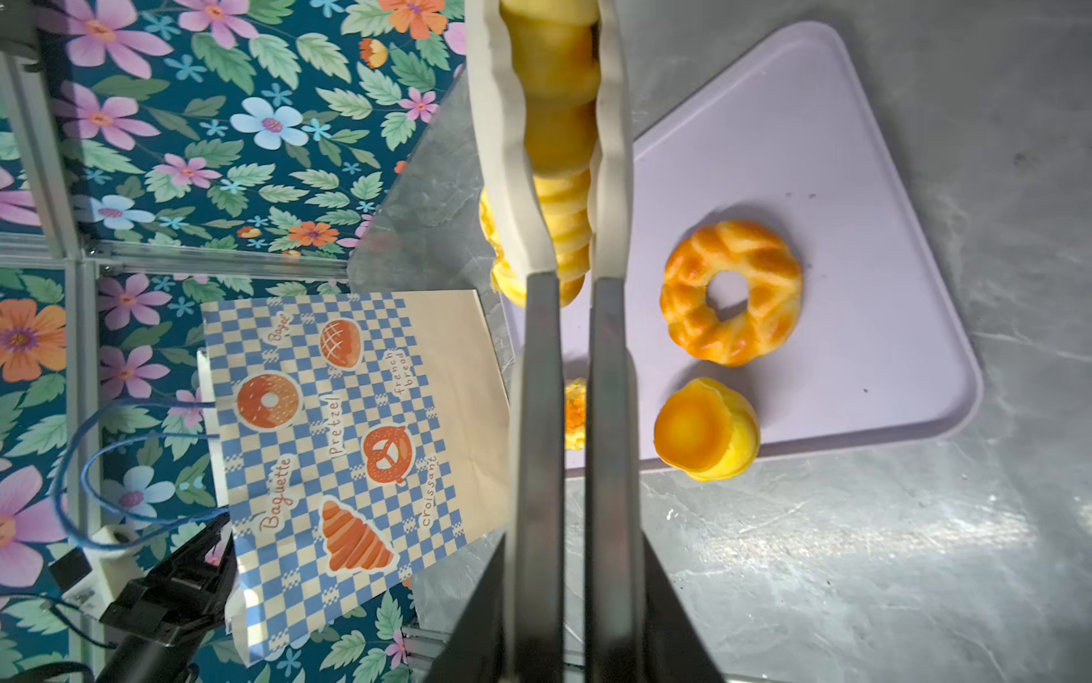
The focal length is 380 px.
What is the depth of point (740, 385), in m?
0.30
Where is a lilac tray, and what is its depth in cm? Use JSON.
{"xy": [771, 150], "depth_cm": 28.1}
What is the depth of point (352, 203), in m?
0.74
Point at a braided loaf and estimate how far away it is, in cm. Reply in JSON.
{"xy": [733, 245], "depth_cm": 27.8}
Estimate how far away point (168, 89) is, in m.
0.47
